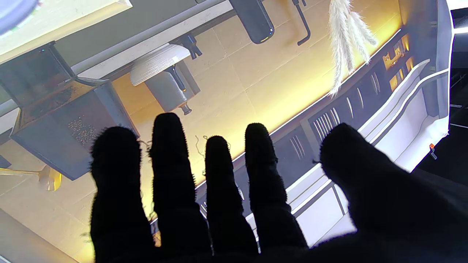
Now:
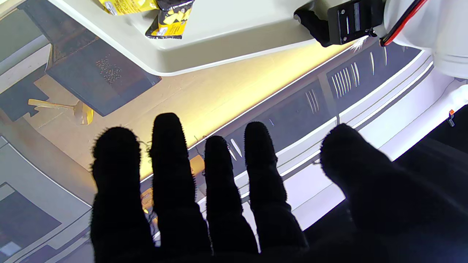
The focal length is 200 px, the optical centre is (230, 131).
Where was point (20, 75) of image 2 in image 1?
out of view
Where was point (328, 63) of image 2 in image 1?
[309, 110]
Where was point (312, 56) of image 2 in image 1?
[292, 104]
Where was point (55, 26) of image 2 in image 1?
[26, 90]
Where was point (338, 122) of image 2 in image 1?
hidden
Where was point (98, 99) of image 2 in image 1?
[68, 162]
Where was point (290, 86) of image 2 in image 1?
[274, 134]
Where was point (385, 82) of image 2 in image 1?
[364, 123]
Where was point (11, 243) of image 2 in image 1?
out of view
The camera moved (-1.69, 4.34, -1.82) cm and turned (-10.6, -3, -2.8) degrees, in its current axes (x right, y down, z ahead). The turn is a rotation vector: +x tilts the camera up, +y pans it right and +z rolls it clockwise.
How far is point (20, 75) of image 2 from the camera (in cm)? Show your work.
In image 1: out of view, so can't triangulate
Estimated depth: about 40.2 cm
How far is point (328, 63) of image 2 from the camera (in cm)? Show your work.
In image 1: (309, 110)
Lens distortion: small
Corrected for the turn = (309, 110) rotated by (10.6, 3, 2.8) degrees = (326, 75)
Shift in y = 75 - 63 = 12 px
Pixels from centre = 75 - 131 = -56 px
Depth = (focal length * move down - pixels from centre * move ahead) / shift = (200 * 4.34 - (-56) * (-1.82)) / 12 = (868 - 101.92) / 12 = 766.08 / 12 = 63.8 cm
